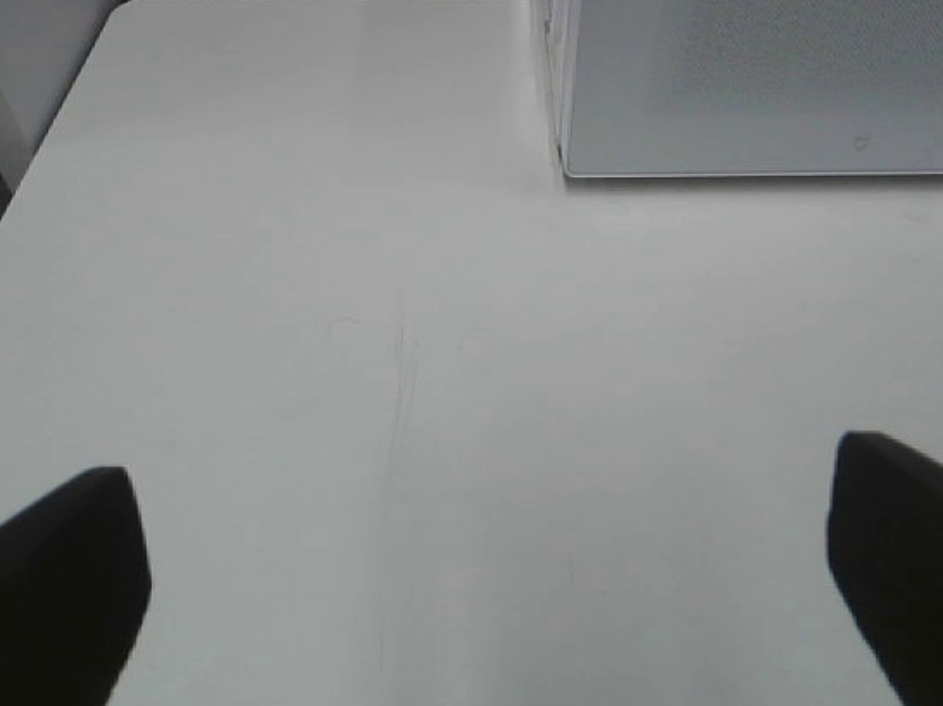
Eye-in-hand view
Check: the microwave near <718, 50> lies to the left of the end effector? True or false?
false
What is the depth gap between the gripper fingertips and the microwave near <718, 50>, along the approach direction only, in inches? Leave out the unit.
14.8
